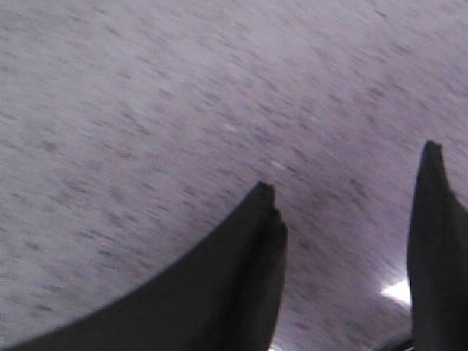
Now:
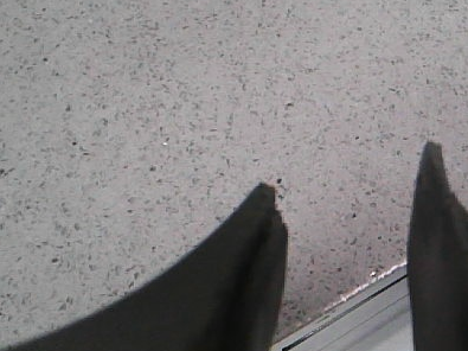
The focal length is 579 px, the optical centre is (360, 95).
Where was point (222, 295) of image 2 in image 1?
on the gripper
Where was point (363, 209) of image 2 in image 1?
hidden
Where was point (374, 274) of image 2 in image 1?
hidden
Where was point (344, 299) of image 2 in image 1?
hidden
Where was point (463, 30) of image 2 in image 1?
out of view
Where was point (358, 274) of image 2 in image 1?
hidden
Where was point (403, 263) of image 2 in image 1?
out of view
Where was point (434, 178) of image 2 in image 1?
on the gripper
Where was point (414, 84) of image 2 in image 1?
out of view
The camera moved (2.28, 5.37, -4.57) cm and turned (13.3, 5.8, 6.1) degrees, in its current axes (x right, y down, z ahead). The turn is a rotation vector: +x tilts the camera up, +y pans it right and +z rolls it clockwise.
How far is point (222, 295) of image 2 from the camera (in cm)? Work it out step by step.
Same point in image 1: it moves with the camera, so can't triangulate
Estimated depth ≈ 7.8 cm
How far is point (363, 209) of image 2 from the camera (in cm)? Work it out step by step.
Same point in image 1: hidden, so can't triangulate
Estimated depth ≈ 27.7 cm
